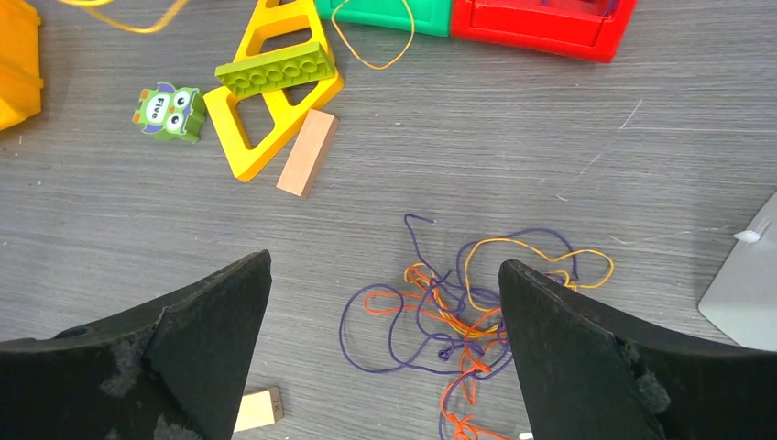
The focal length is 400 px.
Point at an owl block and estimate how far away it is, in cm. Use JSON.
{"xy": [170, 112], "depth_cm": 37.6}
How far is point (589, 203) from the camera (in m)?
0.287
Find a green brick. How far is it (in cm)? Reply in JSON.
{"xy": [298, 64], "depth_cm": 32.7}
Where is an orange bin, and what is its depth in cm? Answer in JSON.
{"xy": [20, 69], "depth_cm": 42.4}
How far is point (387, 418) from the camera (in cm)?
29.3
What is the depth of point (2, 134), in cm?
45.5
